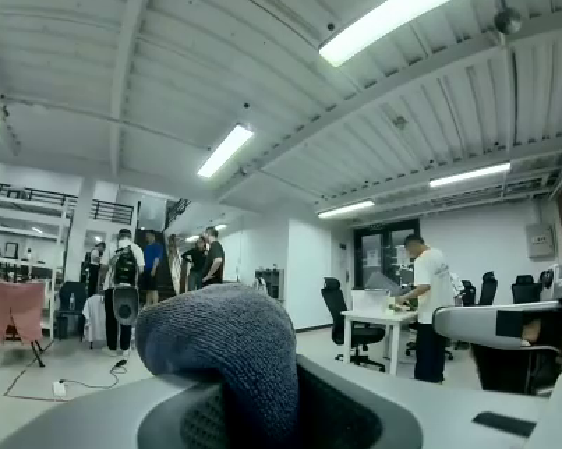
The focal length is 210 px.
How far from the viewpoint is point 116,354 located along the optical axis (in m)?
1.852

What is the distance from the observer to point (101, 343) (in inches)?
80.42

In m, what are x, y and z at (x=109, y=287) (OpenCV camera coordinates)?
(-1.993, 0.687, 1.956)

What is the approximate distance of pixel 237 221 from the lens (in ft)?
19.499

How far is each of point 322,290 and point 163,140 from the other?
9.930 ft

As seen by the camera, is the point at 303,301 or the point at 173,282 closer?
the point at 303,301

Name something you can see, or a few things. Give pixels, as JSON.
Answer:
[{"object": "dark blue wad", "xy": [226, 353]}]

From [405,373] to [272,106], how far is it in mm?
3451

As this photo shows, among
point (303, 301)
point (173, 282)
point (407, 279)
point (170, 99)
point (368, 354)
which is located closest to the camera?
point (170, 99)

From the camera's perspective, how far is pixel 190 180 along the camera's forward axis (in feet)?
13.050

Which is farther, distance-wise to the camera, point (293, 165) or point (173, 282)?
point (173, 282)

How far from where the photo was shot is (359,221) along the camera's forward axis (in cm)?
555.7

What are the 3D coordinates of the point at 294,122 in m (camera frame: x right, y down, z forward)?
(0.177, -1.280, 2.551)

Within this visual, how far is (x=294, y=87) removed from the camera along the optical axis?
6.702 feet

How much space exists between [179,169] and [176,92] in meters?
1.757

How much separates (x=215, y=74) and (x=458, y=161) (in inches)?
144.16

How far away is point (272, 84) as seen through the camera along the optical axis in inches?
79.19

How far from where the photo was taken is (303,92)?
2118 mm
